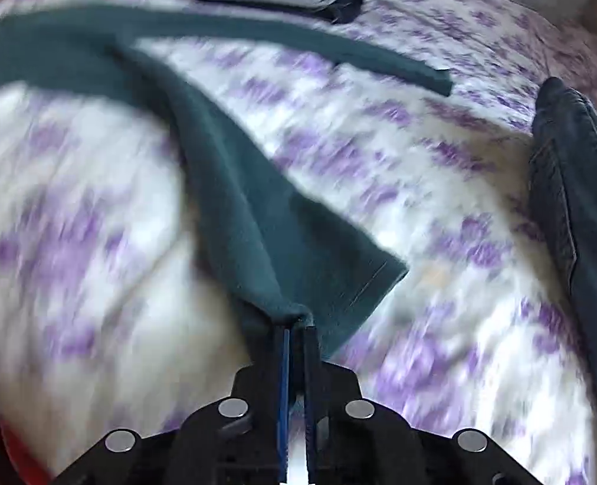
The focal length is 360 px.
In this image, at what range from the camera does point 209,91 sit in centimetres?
24.9

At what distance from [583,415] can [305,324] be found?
14.7 centimetres

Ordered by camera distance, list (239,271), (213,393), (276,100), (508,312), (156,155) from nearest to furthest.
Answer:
(213,393) → (239,271) → (508,312) → (156,155) → (276,100)

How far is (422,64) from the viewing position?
388 millimetres

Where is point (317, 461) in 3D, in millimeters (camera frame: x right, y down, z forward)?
(4, 45, 65)

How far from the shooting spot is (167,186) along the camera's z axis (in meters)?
0.166

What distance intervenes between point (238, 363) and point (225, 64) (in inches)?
10.44

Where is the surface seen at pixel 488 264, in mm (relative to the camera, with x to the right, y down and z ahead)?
(103, 12, 178)

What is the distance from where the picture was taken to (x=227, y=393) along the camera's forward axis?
0.367 ft

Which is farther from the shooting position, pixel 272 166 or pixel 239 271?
pixel 272 166

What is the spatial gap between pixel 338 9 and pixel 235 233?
488 millimetres

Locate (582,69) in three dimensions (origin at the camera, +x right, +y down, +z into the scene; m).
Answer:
(0.580, -0.354, 0.508)

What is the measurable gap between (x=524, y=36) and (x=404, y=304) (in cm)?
75.5

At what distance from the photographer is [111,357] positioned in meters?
0.113

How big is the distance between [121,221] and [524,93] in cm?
59.7

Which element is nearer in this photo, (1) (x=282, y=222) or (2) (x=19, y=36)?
(1) (x=282, y=222)

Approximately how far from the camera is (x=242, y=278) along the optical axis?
0.132m

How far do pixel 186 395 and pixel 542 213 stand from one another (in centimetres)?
22.7

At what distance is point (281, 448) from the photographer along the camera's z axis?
0.218 feet

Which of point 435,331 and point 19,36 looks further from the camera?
point 19,36

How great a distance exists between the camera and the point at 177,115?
19.3 cm

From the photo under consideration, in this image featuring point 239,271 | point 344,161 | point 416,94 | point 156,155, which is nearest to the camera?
point 239,271

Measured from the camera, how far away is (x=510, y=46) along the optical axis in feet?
1.845
